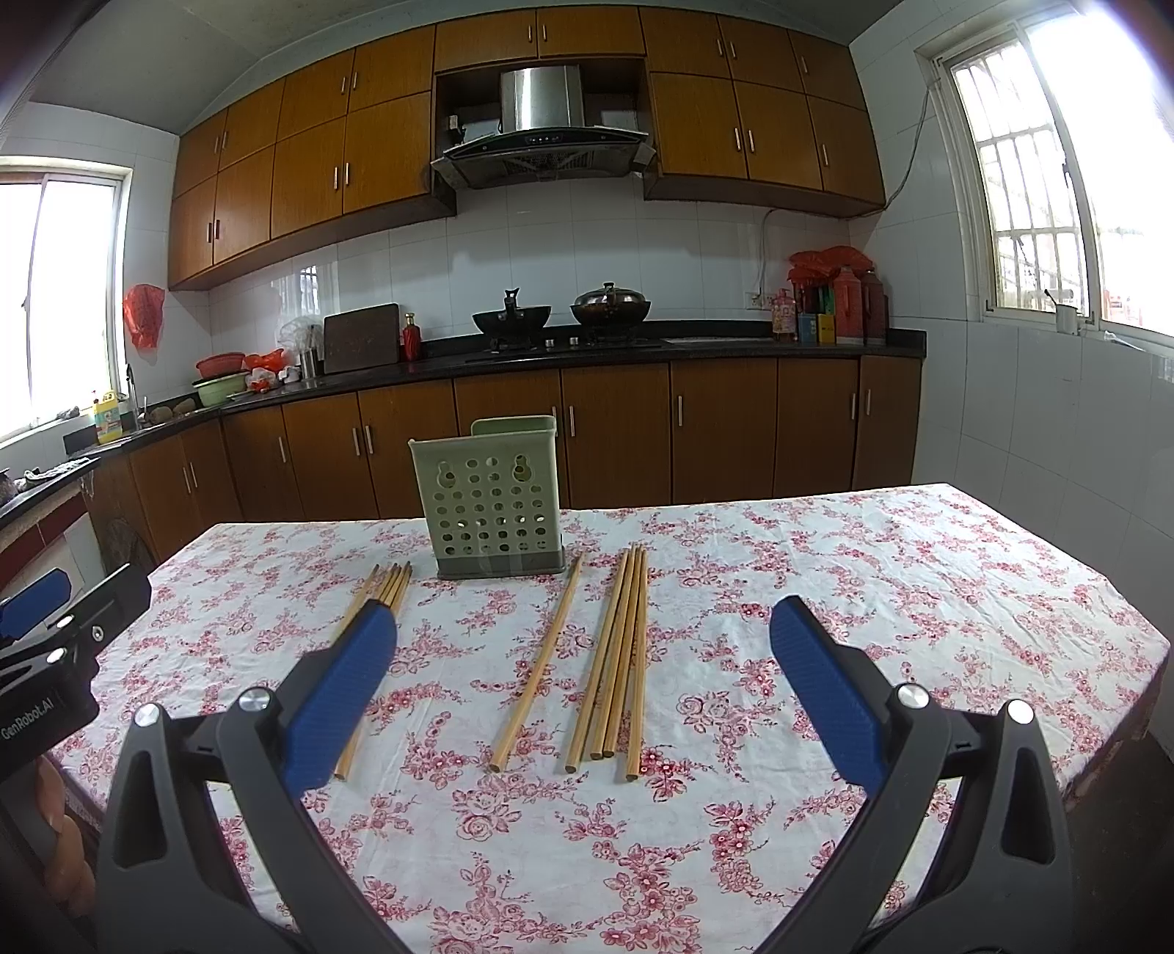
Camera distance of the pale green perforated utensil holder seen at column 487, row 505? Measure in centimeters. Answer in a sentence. The camera sees the pale green perforated utensil holder seen at column 487, row 505 at a depth of 40.2 cm.
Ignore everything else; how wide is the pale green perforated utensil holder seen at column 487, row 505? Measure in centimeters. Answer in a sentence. The real-world width of the pale green perforated utensil holder seen at column 487, row 505 is close to 12.8 cm.
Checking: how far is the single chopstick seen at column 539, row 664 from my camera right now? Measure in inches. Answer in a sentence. The single chopstick seen at column 539, row 664 is at a depth of 11.6 in.
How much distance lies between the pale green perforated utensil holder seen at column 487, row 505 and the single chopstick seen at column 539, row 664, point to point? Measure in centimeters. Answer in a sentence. The Euclidean distance from the pale green perforated utensil holder seen at column 487, row 505 to the single chopstick seen at column 539, row 664 measures 16.0 cm.
